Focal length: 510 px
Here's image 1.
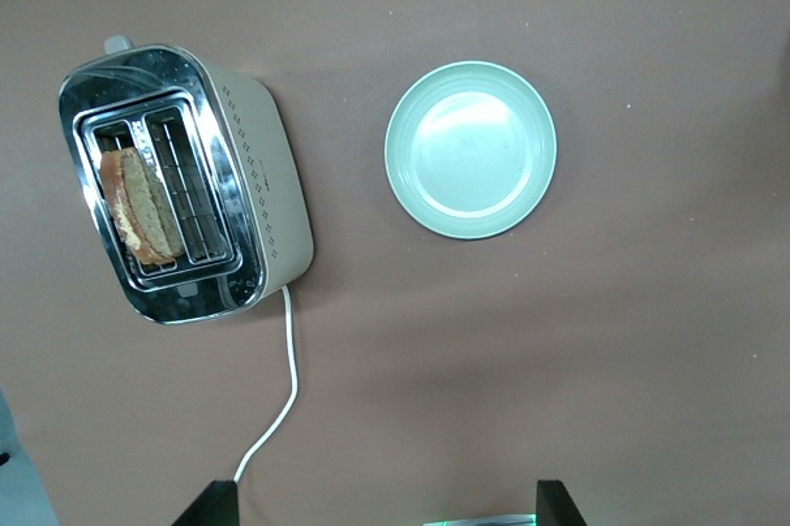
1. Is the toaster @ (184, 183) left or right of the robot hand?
left
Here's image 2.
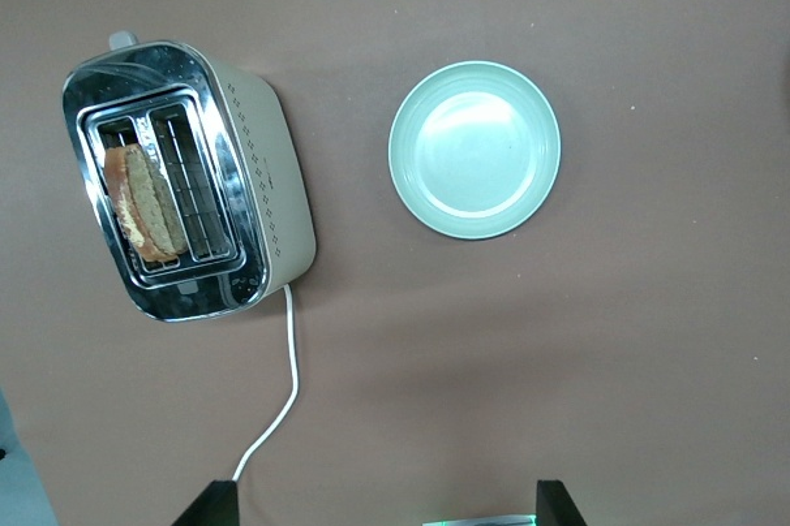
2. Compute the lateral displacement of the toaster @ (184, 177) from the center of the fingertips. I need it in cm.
left: 21.2 centimetres
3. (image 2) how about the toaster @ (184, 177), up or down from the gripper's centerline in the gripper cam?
up
